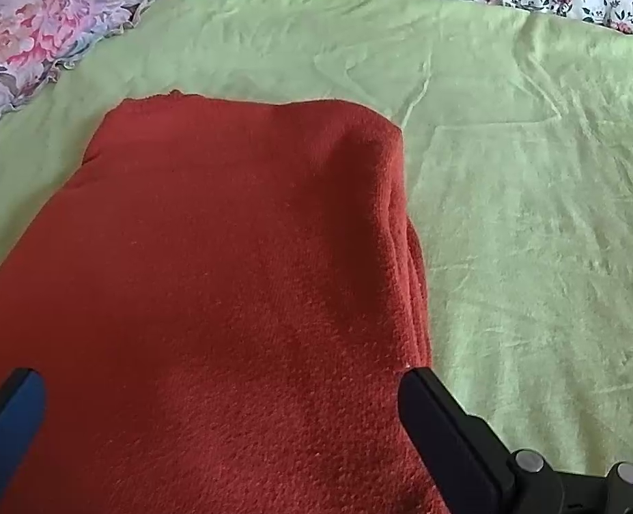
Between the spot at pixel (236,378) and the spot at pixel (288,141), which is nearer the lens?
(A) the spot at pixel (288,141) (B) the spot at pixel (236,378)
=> B
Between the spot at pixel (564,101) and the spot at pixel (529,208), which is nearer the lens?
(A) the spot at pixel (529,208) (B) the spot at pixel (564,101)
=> A
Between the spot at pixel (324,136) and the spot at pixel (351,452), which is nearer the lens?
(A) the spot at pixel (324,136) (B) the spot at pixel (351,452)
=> B
